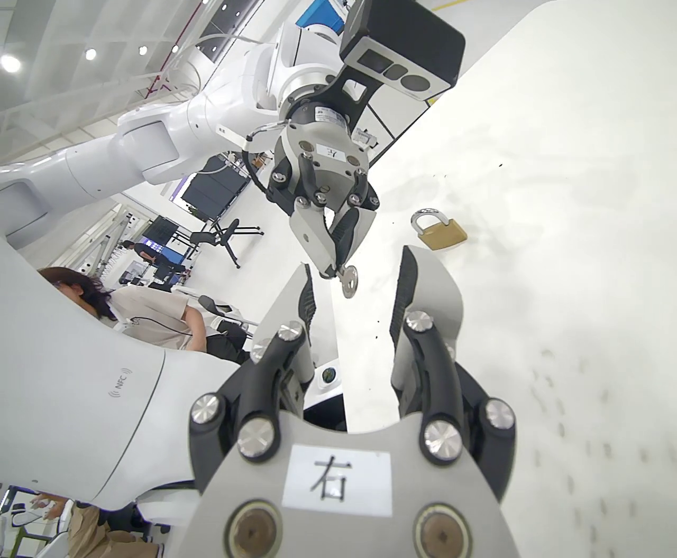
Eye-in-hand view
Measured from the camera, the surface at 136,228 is 4182 millimeters away.
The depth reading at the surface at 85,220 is 3603 millimeters.
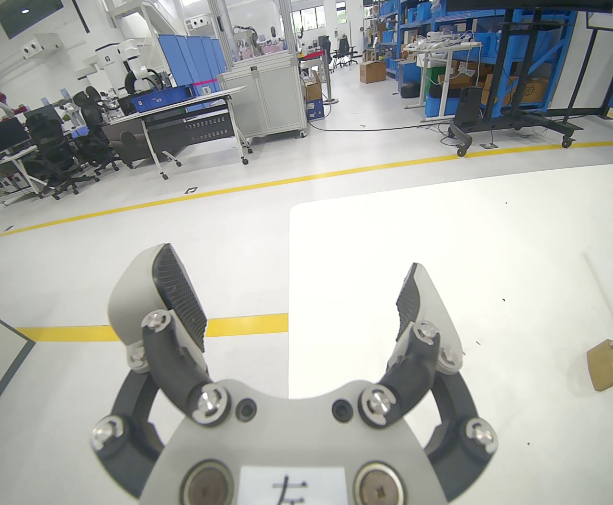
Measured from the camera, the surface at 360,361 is 267 millimeters away.
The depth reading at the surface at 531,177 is 445 millimeters.
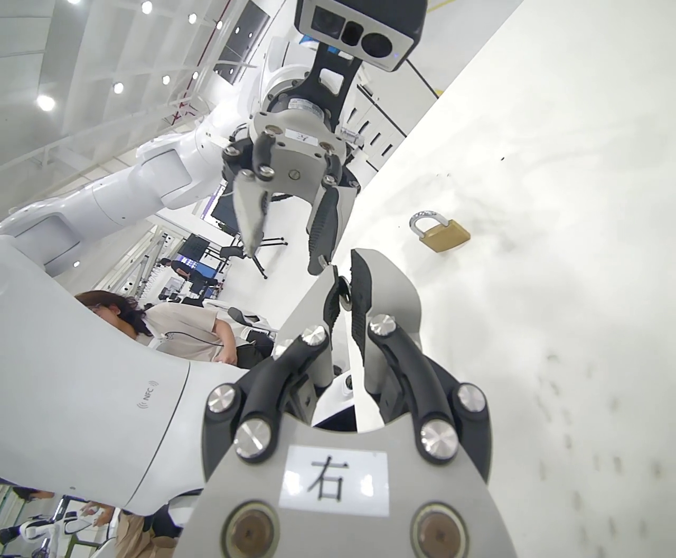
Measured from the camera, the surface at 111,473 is 284 millimeters away.
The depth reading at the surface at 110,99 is 3680 millimeters.
